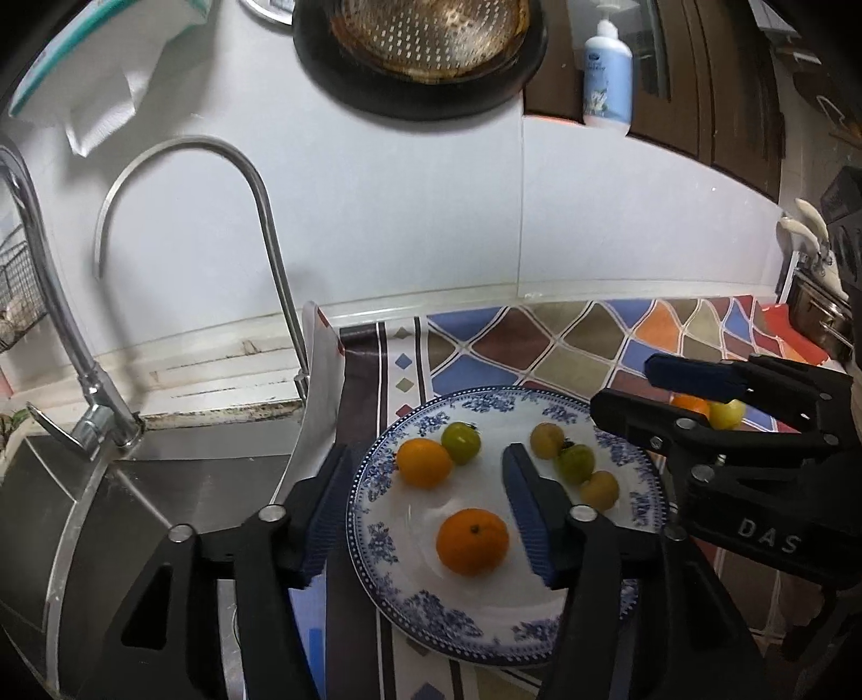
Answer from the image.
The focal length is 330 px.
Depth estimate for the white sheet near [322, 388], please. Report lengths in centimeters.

26 centimeters.

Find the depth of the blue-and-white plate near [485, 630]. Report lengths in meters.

0.13 meters.

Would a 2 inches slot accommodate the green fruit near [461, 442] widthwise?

Yes.

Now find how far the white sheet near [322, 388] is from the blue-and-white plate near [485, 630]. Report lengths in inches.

8 inches.

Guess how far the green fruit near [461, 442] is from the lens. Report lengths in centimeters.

22 centimeters.

